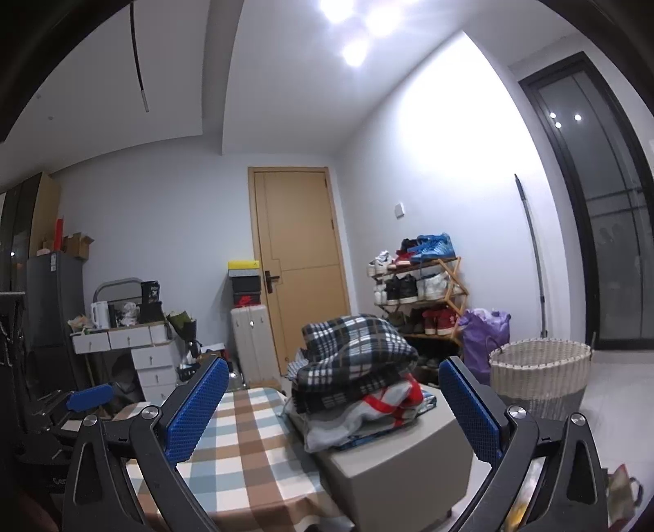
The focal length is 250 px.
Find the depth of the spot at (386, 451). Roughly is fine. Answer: about 36 cm
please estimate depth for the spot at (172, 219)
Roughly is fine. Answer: about 194 cm
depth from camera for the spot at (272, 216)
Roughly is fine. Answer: about 237 cm
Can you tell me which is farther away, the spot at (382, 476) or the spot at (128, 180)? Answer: the spot at (128, 180)
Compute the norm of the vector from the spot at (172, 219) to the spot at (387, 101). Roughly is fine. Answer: about 218 cm
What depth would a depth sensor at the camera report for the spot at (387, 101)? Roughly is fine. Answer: about 173 cm
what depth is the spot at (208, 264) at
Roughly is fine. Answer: about 206 cm
